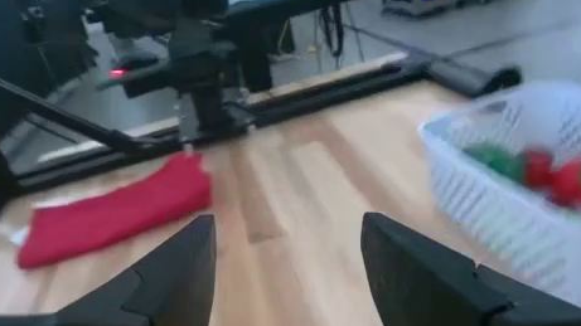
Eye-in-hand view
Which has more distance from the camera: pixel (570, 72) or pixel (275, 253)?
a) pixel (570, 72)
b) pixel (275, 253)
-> a
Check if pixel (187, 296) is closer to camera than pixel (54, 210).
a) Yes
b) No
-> a
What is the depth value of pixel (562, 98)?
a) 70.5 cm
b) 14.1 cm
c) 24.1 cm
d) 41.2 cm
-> d
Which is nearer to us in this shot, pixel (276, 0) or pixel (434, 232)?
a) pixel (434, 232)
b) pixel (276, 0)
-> a
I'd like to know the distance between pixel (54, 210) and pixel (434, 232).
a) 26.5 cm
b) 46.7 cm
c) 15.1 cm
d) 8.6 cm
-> b
